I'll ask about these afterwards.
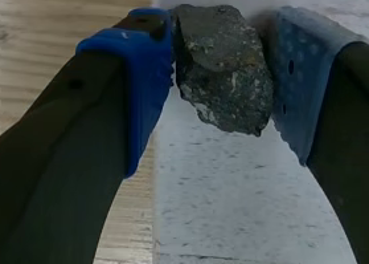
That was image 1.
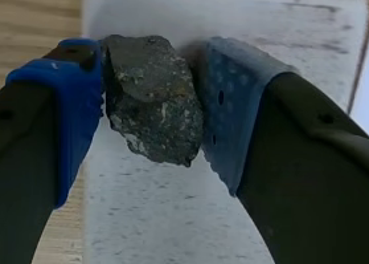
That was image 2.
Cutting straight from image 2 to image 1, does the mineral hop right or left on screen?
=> right
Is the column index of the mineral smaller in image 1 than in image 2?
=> no
